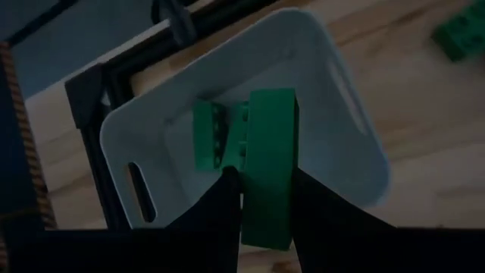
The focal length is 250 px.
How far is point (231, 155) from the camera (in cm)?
22.1
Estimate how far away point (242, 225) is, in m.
0.096
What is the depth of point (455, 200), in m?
0.199
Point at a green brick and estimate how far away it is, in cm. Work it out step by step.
Pixel: (271, 151)
Edges: (264, 246), (276, 89)
Apparent span = √((276 - 264)² + (246 - 89)²) = 157 px
True span ≈ 6.2 cm
Depth = focal length × true span / apparent span = 250 × 6.2 / 157 = 9.9 cm
